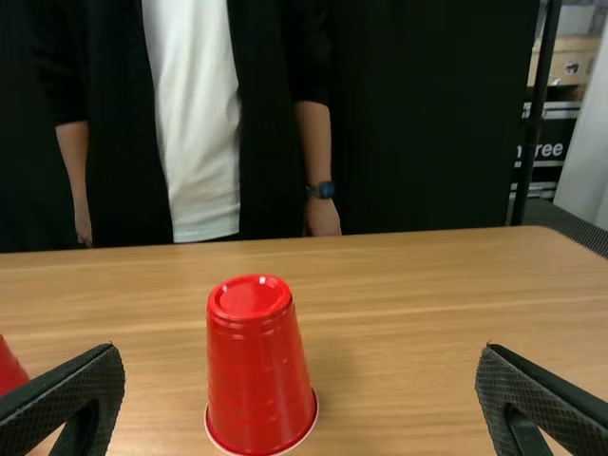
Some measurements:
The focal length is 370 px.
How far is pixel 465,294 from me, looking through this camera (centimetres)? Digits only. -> 47.1
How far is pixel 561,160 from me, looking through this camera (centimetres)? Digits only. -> 221.1
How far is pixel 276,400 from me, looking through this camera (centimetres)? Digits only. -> 26.8
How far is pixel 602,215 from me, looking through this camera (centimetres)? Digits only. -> 198.3
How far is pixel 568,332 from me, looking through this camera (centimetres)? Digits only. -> 39.4
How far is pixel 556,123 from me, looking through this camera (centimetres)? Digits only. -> 216.9
